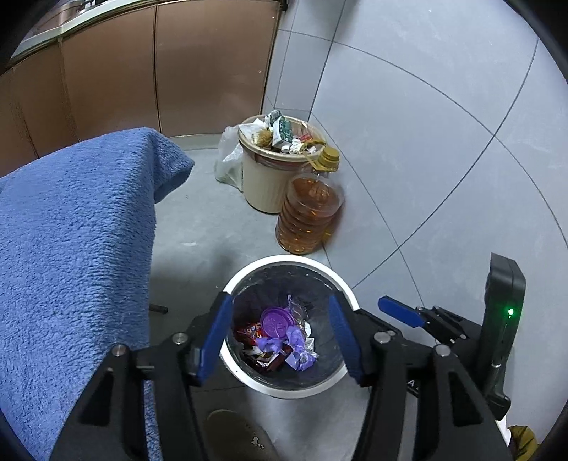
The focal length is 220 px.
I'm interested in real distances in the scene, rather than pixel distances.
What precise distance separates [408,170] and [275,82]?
0.562 metres

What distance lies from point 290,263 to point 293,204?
21.0 cm

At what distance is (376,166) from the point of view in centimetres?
43.8

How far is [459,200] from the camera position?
25.0cm

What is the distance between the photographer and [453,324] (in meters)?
0.158

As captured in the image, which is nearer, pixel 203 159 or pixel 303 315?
pixel 303 315

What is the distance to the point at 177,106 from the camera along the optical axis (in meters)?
0.695

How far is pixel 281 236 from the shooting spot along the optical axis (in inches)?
26.56

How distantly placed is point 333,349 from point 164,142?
45.3 centimetres

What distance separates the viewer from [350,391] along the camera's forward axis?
48.1 centimetres

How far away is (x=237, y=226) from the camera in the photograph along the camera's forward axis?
2.379 ft

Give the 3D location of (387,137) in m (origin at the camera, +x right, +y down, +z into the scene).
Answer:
(0.223, -0.213, 0.383)

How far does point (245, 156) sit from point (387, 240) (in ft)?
1.505

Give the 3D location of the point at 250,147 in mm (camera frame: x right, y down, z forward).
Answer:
(-82, -244, 544)

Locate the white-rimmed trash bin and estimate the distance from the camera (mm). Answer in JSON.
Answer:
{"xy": [245, 280], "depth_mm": 356}

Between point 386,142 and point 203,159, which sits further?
point 203,159

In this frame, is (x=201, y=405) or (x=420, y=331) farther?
(x=201, y=405)

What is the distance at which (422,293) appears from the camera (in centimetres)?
33.8
